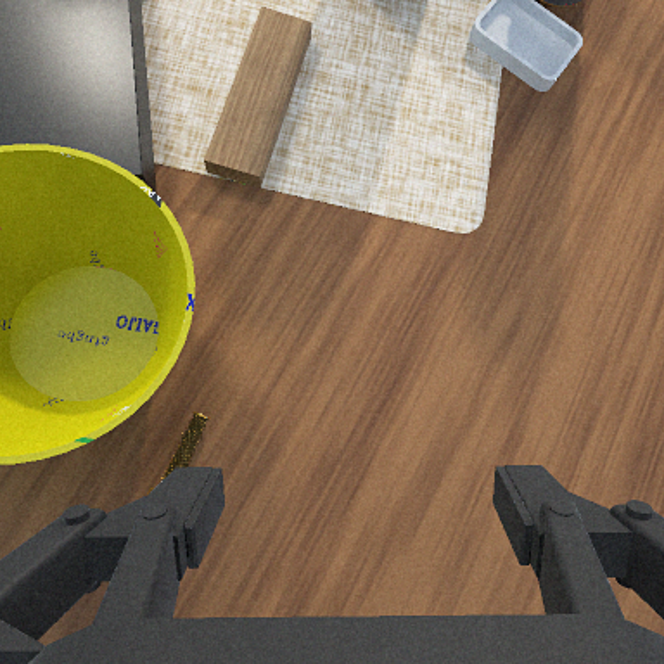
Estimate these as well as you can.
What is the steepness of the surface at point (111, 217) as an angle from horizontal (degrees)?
68
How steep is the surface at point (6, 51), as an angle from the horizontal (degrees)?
0
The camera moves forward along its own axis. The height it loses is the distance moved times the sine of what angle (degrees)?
76
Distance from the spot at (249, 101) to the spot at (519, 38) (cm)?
19.1
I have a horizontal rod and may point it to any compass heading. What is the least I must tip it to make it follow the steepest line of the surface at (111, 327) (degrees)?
0
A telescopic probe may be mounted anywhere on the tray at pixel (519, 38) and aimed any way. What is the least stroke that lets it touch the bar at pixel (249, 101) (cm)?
10.7
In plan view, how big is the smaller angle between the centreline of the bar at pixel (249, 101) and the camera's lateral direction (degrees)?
75
